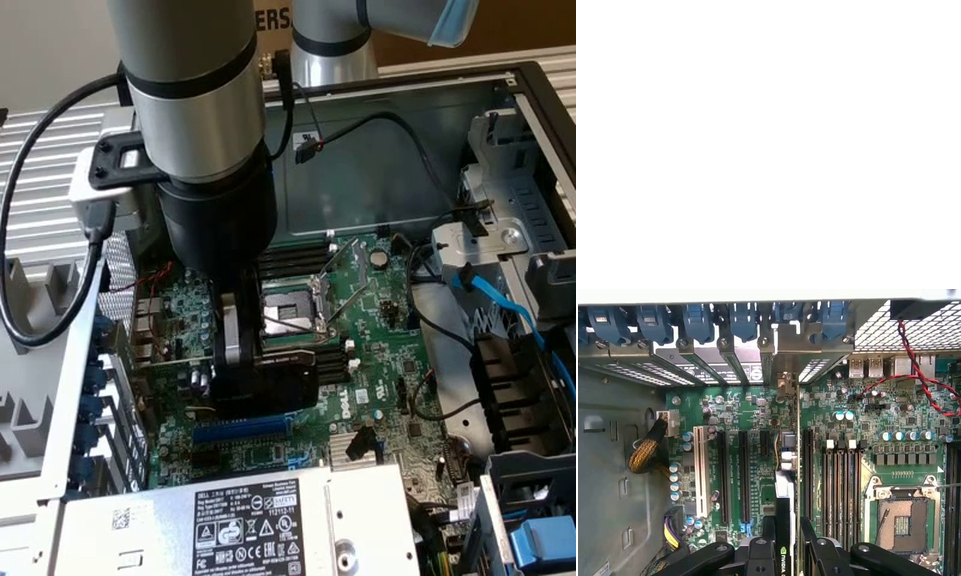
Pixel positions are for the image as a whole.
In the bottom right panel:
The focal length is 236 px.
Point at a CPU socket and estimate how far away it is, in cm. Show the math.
Pixel: (901, 518)
Opposite edges: (864, 517), (939, 517)
Size in pixels = 939 − 864 = 75 px
True size ≈ 7.7 cm
Depth = focal length × true size / size in pixels = 236 × 7.7 / 75 = 24.2 cm
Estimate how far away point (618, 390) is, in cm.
16.8
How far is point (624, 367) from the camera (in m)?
0.139
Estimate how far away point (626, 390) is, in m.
0.176
